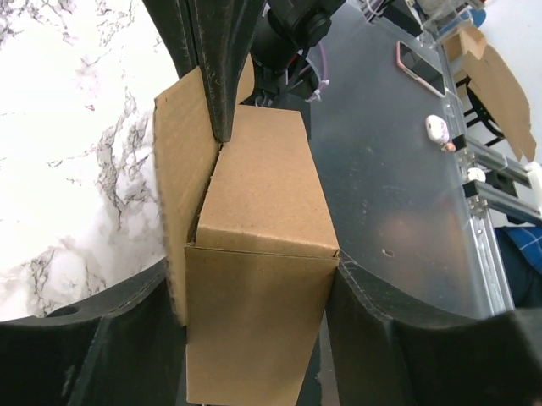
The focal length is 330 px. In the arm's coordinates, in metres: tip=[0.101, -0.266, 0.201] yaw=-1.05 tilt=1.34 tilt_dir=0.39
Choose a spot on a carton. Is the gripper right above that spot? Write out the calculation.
Carton: at (258, 221)
Spot straight below the gripper: (259, 248)
Gap right in the image ≈ -0.018 m
Gap up in the image ≈ -0.003 m
Image right, in the arm's axes = (cos(yaw), sin(yaw)) = (cos(-1.05), sin(-1.05)) = (0.498, -0.867)
Image up, in the arm's axes = (-sin(yaw), cos(yaw)) = (0.867, 0.498)
Move = gap right × image right + gap up × image up = -0.018 × (0.498, -0.867) + (-0.003) × (0.867, 0.498) = (-0.012, 0.014) m
Target = tip + move = (0.101, -0.266) + (-0.012, 0.014) = (0.089, -0.252) m
Length of the move = √((-0.012)² + 0.014²) = 0.018 m
Lined up (within 0.02 m)? 0.018 < 0.02, so yes
